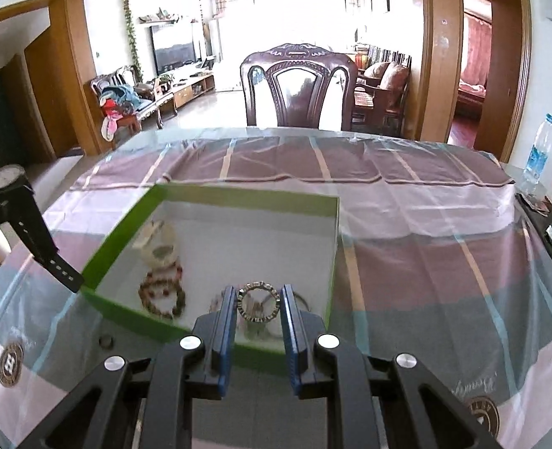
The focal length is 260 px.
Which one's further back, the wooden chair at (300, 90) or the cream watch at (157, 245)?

wooden chair

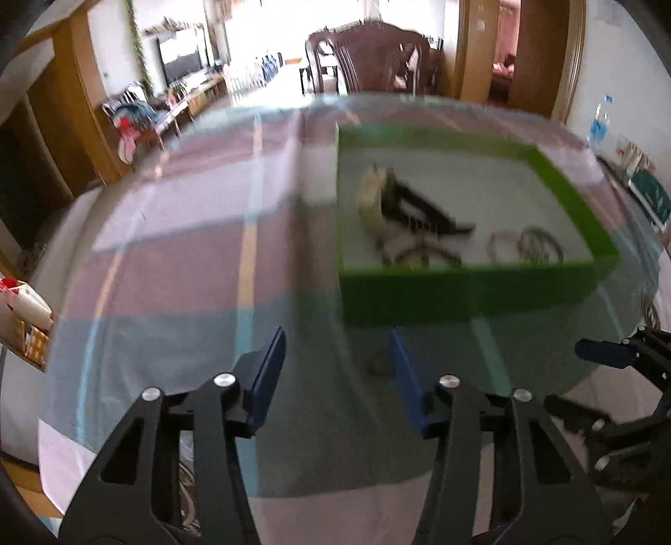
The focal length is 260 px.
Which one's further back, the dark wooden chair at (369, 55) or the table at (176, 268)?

dark wooden chair

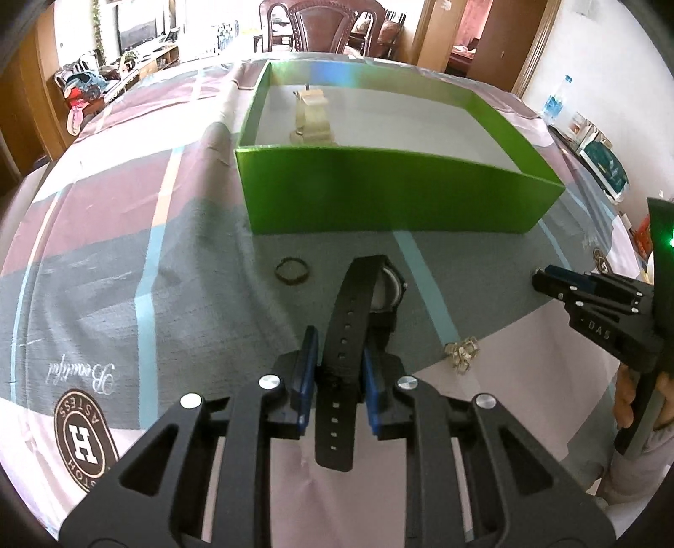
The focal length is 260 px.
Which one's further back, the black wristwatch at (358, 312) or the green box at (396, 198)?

green box

